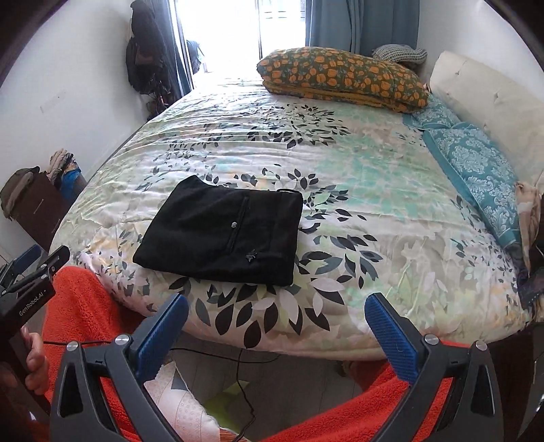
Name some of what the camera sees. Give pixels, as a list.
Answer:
- floor cable (245, 390)
- white headboard (486, 101)

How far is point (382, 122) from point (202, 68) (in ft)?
10.504

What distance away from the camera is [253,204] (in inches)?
15.49

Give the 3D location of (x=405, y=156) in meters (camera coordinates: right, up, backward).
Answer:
(0.480, 0.286, -0.626)

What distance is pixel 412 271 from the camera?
35.3cm

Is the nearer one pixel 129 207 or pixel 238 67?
pixel 129 207

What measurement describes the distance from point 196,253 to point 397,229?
42.5 cm

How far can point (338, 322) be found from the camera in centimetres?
31.3

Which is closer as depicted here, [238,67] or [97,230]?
[97,230]

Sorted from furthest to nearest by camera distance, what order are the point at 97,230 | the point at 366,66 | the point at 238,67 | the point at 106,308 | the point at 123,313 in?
the point at 238,67
the point at 366,66
the point at 97,230
the point at 123,313
the point at 106,308

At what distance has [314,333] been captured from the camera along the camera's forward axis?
0.307 m

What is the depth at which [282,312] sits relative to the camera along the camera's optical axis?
1.061 feet

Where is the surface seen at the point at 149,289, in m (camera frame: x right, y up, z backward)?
(-0.242, -0.107, -0.344)

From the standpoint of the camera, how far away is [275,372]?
61.6 centimetres

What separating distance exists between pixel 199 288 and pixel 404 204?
521 mm

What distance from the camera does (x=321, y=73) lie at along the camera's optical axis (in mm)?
813

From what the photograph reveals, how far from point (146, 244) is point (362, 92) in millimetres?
1162

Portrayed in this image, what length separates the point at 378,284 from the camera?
0.349m
